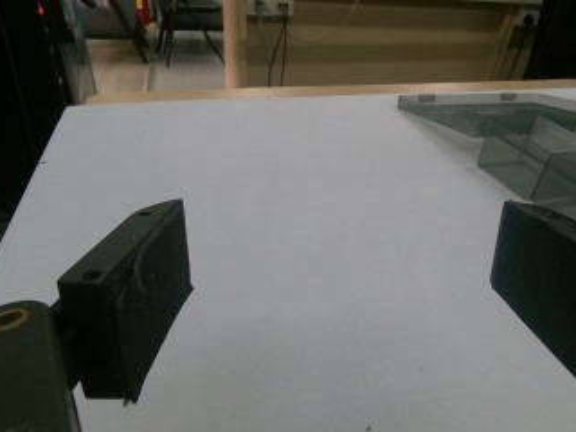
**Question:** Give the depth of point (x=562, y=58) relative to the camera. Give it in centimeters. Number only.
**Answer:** 118.9

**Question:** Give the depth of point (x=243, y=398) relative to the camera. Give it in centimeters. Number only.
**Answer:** 15.3

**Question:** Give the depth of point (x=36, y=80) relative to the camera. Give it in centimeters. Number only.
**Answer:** 119.2

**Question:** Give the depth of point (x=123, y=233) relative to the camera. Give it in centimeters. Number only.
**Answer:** 8.2

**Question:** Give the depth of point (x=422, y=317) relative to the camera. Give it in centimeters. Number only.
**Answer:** 19.0

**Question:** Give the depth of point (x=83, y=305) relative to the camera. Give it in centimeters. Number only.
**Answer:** 6.6

